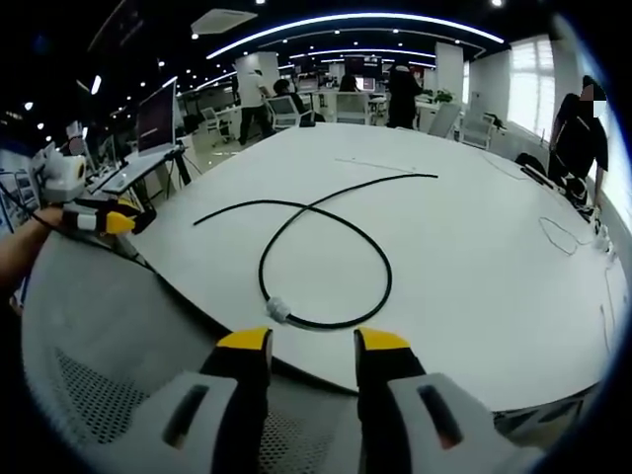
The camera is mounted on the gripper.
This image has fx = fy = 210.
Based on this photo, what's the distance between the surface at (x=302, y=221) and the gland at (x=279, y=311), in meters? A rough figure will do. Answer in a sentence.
The distance from the surface at (x=302, y=221) to the gland at (x=279, y=311) is 0.20 m.
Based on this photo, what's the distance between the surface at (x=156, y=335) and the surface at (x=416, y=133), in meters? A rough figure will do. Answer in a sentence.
The distance from the surface at (x=156, y=335) to the surface at (x=416, y=133) is 1.25 m.
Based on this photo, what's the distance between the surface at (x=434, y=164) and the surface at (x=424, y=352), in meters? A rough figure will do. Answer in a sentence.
The distance from the surface at (x=434, y=164) to the surface at (x=424, y=352) is 0.61 m.
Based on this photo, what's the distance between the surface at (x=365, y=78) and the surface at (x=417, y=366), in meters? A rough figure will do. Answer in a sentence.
The distance from the surface at (x=365, y=78) to the surface at (x=417, y=366) is 3.60 m.
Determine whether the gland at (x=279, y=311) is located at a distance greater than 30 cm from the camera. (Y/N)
N.
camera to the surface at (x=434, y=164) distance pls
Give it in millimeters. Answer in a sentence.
In this image, the depth of the surface at (x=434, y=164) is roughly 591 mm.
